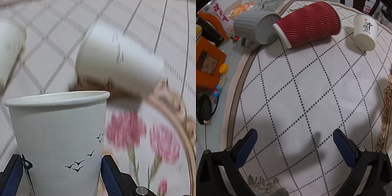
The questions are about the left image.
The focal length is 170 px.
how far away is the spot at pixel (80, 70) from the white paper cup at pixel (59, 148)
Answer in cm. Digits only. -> 11.7
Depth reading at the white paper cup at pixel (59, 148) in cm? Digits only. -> 8.1
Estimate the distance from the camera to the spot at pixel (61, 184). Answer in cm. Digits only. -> 8.7
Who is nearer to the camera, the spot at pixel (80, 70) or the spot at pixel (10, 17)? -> spot at pixel (80, 70)
